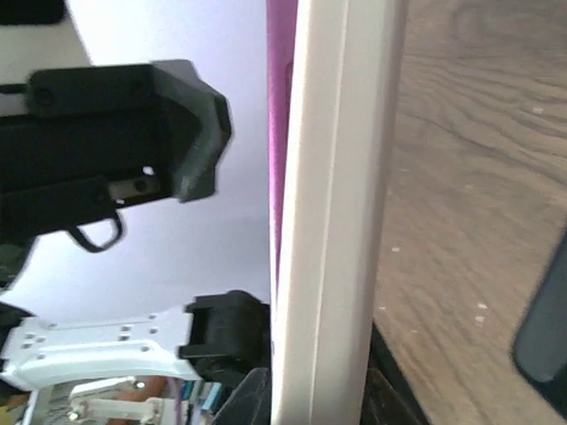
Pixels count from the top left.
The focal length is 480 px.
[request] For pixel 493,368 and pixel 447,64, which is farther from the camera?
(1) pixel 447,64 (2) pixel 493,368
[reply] (1) pixel 447,64
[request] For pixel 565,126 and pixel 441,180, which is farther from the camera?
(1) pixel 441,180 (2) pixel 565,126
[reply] (1) pixel 441,180
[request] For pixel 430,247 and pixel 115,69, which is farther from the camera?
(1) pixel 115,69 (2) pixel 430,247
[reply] (2) pixel 430,247
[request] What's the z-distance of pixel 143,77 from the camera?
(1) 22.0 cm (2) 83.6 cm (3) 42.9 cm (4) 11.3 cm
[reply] (1) 22.0 cm
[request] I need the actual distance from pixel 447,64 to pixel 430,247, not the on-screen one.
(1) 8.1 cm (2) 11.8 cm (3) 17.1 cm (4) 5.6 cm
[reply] (3) 17.1 cm
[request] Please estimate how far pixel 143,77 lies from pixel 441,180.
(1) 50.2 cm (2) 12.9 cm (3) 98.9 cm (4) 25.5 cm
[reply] (4) 25.5 cm
